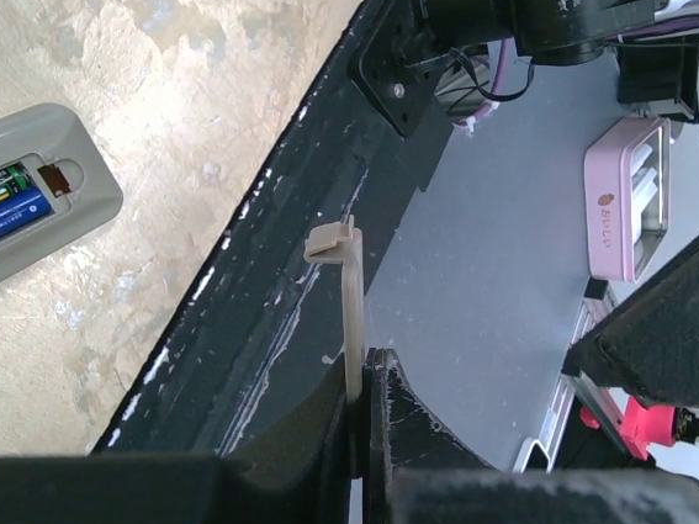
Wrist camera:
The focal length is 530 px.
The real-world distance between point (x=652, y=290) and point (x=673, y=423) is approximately 92 centimeters.
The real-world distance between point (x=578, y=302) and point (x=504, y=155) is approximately 30 centimeters.
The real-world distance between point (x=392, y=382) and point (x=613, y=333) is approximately 5 centimeters.
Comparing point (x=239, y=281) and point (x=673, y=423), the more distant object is point (x=673, y=423).
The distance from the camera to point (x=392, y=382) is 12 centimeters.
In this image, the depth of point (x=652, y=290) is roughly 7 centimeters.
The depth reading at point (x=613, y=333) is 8 centimeters.
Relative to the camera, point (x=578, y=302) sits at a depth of 68 centimeters.
